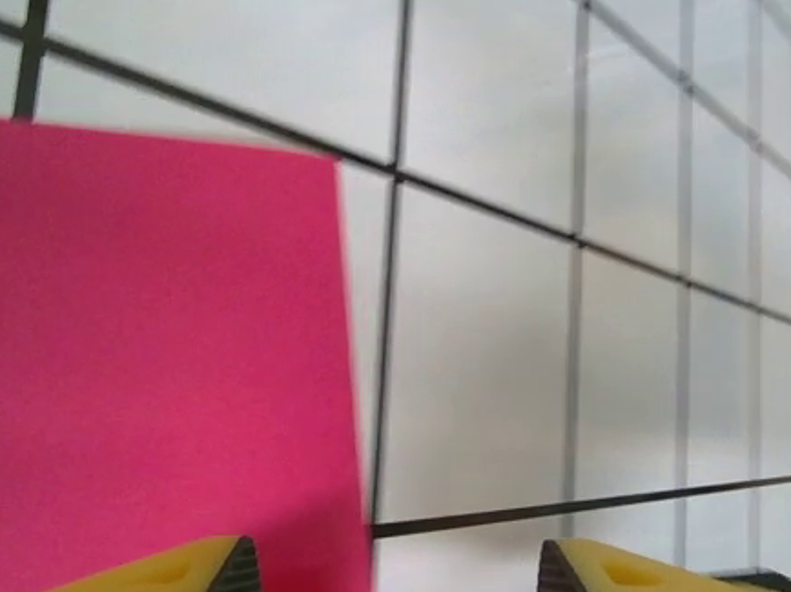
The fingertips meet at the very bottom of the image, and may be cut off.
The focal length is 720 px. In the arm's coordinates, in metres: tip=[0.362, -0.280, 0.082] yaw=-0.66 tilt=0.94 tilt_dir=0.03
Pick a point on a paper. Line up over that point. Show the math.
Paper: at (139, 368)
Spot straight below the gripper: (125, 496)
Error right in the image ~ 0.002 m
Error up in the image ~ 0.027 m
Image right, in the arm's axes = (cos(yaw), sin(yaw)) = (cos(-0.66), sin(-0.66)) = (0.790, -0.613)
Image up, in the arm's axes = (-sin(yaw), cos(yaw)) = (0.613, 0.790)
Move = error right * image right + error up * image up = 0.002 * (0.790, -0.613) + 0.027 * (0.613, 0.790) = (0.018, 0.020) m
Goal = tip + move = (0.362, -0.280) + (0.018, 0.020) = (0.380, -0.260) m
Distance to move = sqrt(0.018**2 + 0.020**2) = 0.027 m
Lined up before the move (within 0.02 m)? 0.027 >= 0.02, so no
